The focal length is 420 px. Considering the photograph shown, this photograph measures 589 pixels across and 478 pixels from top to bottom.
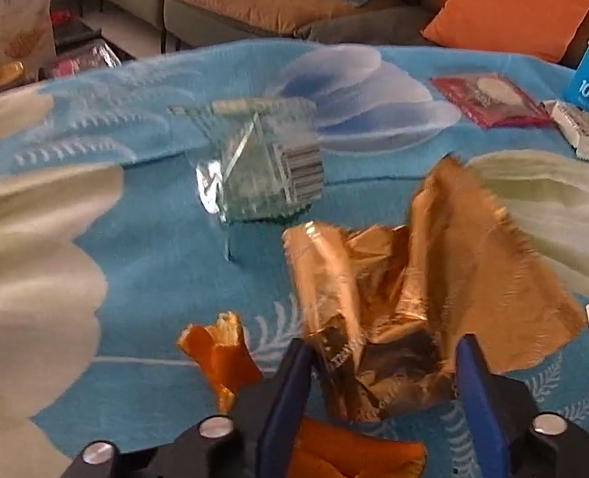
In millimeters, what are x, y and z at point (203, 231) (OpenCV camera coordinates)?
(-36, -3, 162)

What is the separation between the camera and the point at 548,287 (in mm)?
104

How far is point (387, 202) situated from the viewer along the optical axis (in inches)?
7.21

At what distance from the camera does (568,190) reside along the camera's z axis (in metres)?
0.212

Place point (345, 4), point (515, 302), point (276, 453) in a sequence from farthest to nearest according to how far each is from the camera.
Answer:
point (345, 4) → point (515, 302) → point (276, 453)

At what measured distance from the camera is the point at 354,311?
111 mm

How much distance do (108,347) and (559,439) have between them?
0.131 metres

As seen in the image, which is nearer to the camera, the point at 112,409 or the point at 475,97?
the point at 112,409

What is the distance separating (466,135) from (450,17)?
109.0 centimetres

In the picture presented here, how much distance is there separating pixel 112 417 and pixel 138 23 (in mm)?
1960

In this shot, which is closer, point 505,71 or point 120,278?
point 120,278

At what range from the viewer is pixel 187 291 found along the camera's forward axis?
0.476 feet

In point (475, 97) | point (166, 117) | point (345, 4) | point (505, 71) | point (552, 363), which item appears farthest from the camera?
point (345, 4)

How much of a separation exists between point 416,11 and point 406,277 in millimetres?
1368

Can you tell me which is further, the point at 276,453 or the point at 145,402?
the point at 145,402

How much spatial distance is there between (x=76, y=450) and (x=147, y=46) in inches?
72.70

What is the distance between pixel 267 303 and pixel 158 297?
40 mm

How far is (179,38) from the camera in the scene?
1.456 meters

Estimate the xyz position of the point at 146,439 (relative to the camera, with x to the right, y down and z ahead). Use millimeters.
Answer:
(-48, 60, 111)

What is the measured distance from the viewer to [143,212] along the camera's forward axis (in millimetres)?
164

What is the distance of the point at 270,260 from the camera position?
158 mm

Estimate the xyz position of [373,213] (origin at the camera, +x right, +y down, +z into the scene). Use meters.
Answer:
(0.034, -0.011, 0.178)

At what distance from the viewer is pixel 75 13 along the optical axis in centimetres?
175.3
